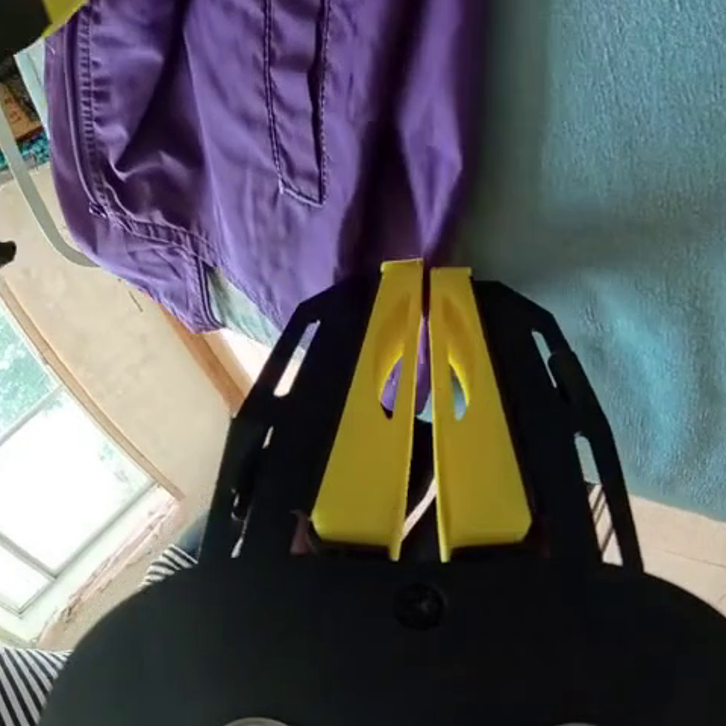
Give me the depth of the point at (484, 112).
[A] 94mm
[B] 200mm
A
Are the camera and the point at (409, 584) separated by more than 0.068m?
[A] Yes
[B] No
B
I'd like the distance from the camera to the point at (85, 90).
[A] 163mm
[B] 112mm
A
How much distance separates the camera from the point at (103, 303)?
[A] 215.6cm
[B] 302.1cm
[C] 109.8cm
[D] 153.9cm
A
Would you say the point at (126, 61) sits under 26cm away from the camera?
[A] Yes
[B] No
A
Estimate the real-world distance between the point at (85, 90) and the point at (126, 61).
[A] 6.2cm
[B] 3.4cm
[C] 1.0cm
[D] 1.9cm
B
